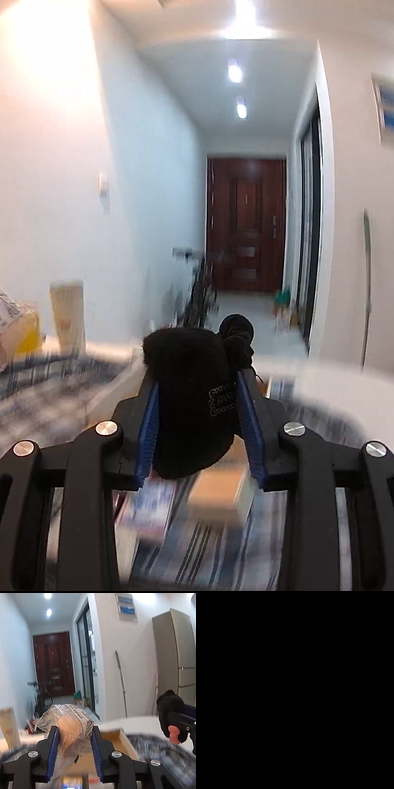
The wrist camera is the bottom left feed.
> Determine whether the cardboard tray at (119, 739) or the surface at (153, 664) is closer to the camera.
the cardboard tray at (119, 739)
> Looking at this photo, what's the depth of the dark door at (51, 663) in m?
4.0m
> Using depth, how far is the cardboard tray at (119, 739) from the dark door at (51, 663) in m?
3.9m
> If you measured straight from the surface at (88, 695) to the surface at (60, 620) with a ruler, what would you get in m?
2.4m
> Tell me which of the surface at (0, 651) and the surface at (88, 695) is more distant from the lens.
the surface at (88, 695)
